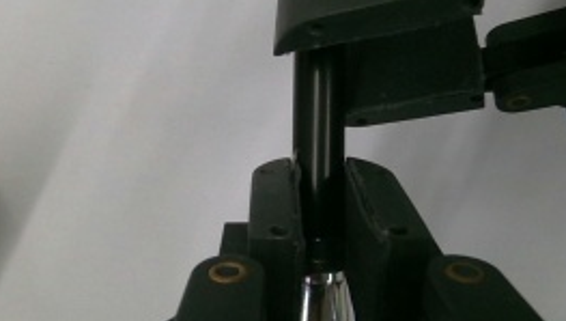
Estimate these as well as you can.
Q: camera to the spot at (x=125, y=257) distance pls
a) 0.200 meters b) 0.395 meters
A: a) 0.200 meters
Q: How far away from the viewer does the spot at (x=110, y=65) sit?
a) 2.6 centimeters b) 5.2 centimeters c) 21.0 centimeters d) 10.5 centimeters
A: c) 21.0 centimeters
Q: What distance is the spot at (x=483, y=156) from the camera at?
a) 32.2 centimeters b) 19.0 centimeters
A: b) 19.0 centimeters
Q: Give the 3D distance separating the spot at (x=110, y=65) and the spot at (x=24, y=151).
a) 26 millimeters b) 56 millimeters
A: b) 56 millimeters
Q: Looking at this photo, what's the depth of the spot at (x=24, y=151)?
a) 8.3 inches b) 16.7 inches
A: a) 8.3 inches
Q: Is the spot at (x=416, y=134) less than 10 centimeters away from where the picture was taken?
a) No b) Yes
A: a) No
